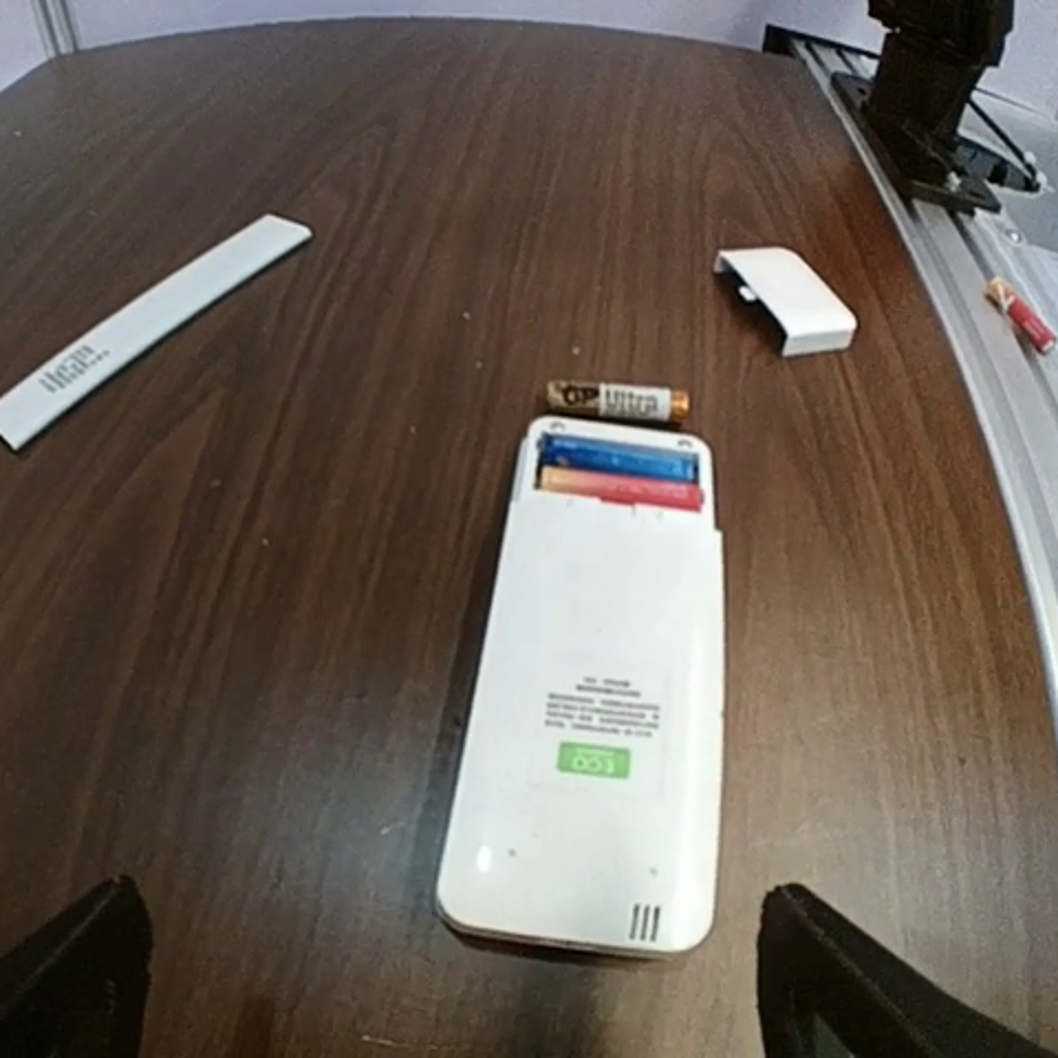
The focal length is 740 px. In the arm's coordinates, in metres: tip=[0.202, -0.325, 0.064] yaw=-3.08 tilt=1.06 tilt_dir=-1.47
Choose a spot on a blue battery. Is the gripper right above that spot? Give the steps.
Blue battery: pixel (605, 457)
Going straight down, the gripper lands at: (467, 966)
Offset right in the image: about 0.038 m
Offset up in the image: about 0.124 m
Image right, in the arm's axes = (cos(yaw), sin(yaw)) = (cos(-3.08), sin(-3.08)) = (-0.998, -0.062)
Image up, in the arm's axes = (-sin(yaw), cos(yaw)) = (0.062, -0.998)
Move = offset right * image right + offset up * image up = 0.038 * (-0.998, -0.062) + 0.124 * (0.062, -0.998) = (-0.030, -0.126) m
Target = tip + move = (0.202, -0.325) + (-0.030, -0.126) = (0.172, -0.451) m
Length of the move = sqrt((-0.030)^2 + (-0.126)^2) = 0.130 m
Lined up (within 0.02 m)? 0.130 >= 0.02, so no
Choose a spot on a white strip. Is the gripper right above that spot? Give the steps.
White strip: pixel (177, 298)
Going straight down, the gripper lands at: (467, 966)
Offset right in the image: about -0.112 m
Offset up in the image: about 0.224 m
Image right, in the arm's axes = (cos(yaw), sin(yaw)) = (cos(-3.08), sin(-3.08)) = (-0.998, -0.062)
Image up, in the arm's axes = (-sin(yaw), cos(yaw)) = (0.062, -0.998)
Move = offset right * image right + offset up * image up = -0.112 * (-0.998, -0.062) + 0.224 * (0.062, -0.998) = (0.126, -0.217) m
Target = tip + move = (0.202, -0.325) + (0.126, -0.217) = (0.328, -0.542) m
Length of the move = sqrt(0.126^2 + (-0.217)^2) = 0.251 m
Lined up (within 0.02 m)? 0.251 >= 0.02, so no
